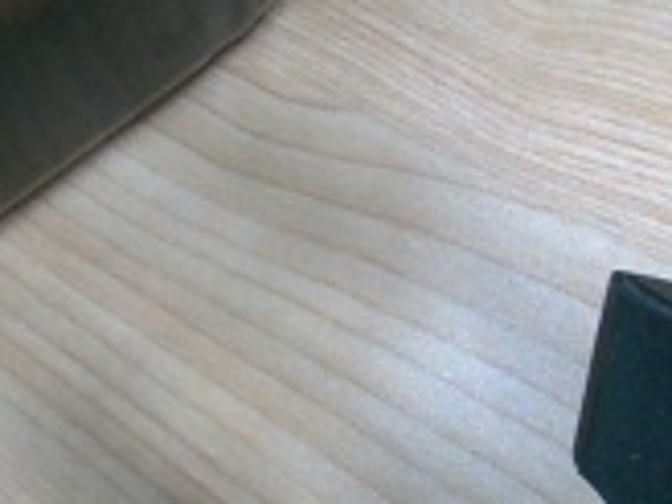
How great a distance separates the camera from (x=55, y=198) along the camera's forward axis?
167mm

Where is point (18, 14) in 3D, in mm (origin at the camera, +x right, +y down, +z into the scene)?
(-50, -38, 136)

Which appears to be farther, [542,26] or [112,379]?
[542,26]

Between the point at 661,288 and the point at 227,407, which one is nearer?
the point at 661,288

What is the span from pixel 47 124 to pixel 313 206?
50 millimetres

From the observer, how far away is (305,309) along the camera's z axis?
151 millimetres

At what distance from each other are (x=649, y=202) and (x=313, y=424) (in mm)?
66

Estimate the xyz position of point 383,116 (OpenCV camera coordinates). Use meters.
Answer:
(0.008, -0.025, 0.171)

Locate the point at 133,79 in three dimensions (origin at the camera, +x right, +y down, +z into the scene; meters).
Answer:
(-0.038, -0.033, 0.166)

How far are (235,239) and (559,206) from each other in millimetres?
54

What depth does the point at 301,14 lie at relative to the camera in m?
0.19

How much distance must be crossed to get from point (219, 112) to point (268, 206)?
2.5 cm

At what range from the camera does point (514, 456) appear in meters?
0.14

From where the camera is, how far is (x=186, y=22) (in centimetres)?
16.8

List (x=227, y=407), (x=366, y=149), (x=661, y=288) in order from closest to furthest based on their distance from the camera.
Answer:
(x=661, y=288), (x=227, y=407), (x=366, y=149)

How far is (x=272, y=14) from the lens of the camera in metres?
0.19

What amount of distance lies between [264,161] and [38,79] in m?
0.04

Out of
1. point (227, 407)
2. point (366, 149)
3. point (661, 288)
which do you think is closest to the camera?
point (661, 288)

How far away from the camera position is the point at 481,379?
0.14 m

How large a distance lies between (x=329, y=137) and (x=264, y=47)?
27 mm

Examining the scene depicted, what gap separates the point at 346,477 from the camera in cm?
13.7

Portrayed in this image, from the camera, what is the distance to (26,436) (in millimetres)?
141

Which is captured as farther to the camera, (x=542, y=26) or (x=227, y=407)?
(x=542, y=26)
